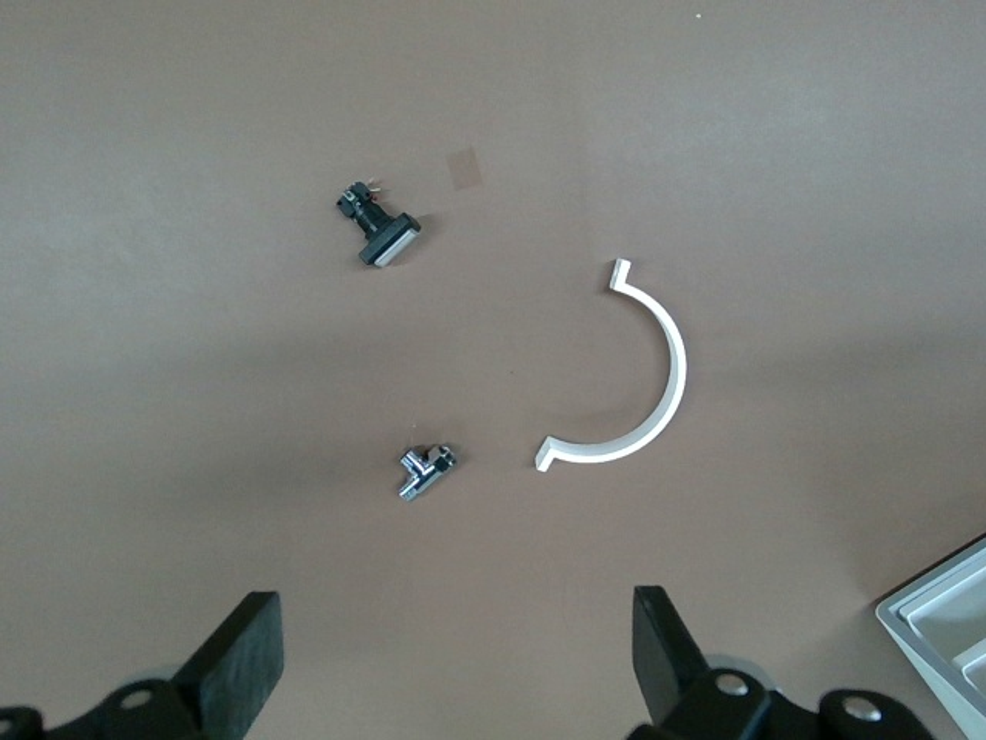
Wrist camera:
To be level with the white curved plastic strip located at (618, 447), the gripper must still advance 0.360 metres.
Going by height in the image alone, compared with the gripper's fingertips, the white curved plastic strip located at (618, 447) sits higher.
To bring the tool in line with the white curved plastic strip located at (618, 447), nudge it right.
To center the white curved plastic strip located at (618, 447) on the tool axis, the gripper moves 0.116 metres right and 0.032 metres down.
